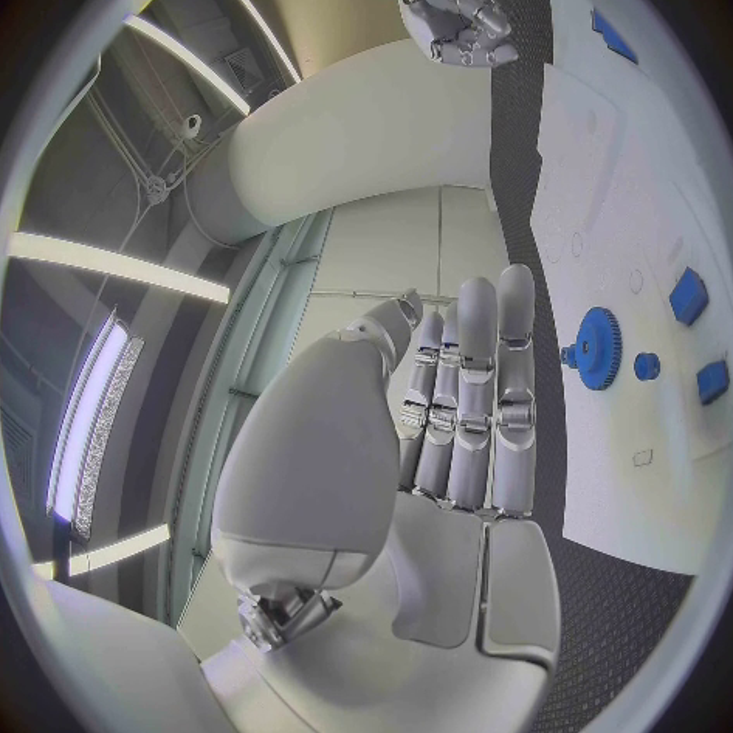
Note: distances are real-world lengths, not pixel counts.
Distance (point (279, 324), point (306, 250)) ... 72 cm.
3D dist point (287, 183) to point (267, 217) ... 36 cm.
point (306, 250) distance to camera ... 210 cm.
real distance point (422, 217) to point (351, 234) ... 61 cm.
